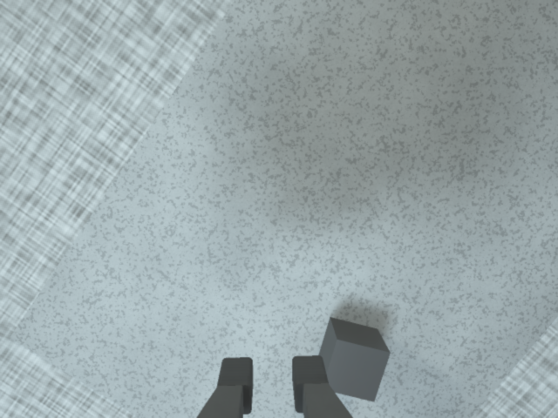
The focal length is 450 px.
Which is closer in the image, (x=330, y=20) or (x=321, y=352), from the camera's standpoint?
(x=330, y=20)

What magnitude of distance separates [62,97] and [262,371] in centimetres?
15.8

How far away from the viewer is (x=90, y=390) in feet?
0.723

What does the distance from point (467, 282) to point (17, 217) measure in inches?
8.41

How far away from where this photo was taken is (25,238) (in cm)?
20.7

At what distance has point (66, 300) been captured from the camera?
212mm

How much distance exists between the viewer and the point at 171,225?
0.207 meters

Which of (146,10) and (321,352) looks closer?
(146,10)

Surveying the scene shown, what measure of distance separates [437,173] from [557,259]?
0.238 ft

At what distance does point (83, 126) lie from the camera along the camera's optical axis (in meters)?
0.200

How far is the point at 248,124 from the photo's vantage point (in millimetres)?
200

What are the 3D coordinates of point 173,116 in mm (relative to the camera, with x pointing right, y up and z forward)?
(-47, 41, 199)

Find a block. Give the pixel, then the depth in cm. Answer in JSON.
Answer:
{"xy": [354, 359], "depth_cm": 19.3}

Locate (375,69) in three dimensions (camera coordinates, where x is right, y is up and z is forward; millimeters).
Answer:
(43, 62, 197)

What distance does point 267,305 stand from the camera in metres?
0.214

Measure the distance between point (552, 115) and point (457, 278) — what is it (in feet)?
0.280

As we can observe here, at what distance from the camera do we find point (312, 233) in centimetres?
20.8
